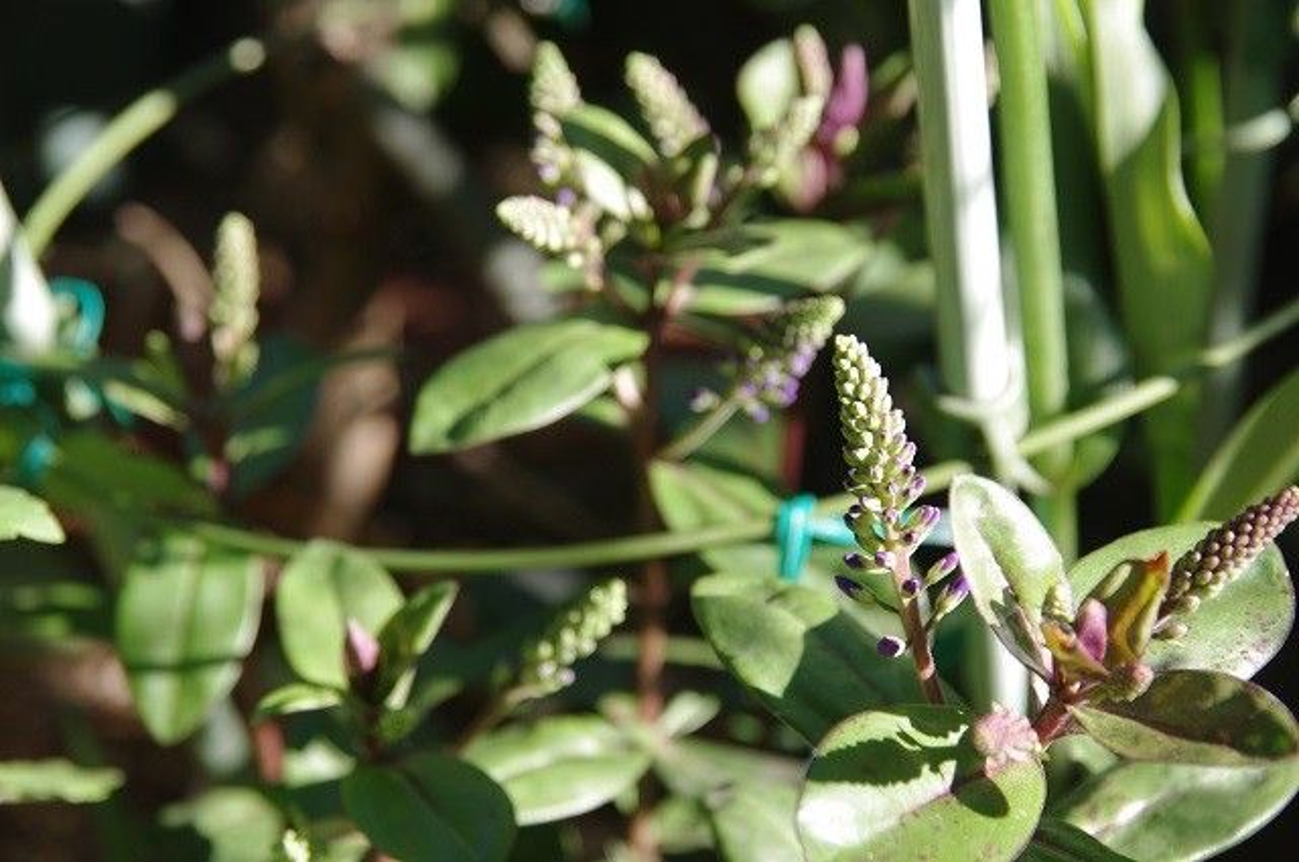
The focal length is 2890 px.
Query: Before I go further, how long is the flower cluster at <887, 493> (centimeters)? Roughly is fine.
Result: 5 cm
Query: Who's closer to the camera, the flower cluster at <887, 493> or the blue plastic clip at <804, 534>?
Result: the flower cluster
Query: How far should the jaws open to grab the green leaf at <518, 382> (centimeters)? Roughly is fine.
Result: 2 cm
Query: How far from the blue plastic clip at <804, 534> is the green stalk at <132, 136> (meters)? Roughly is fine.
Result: 0.24 m
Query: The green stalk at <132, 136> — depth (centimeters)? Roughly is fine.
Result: 76 cm
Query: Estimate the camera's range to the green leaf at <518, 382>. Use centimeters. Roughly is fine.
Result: 60 cm
